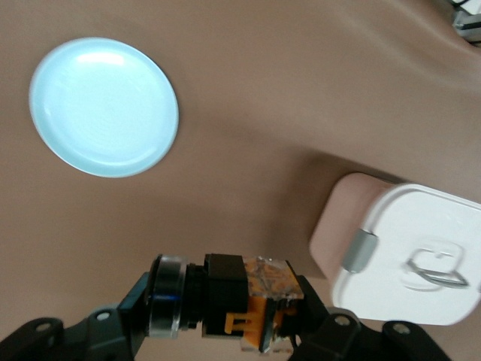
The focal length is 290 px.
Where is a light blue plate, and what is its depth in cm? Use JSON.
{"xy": [104, 109], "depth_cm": 40.4}
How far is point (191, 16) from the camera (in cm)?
40.0
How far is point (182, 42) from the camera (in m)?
0.41
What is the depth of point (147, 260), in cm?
50.7
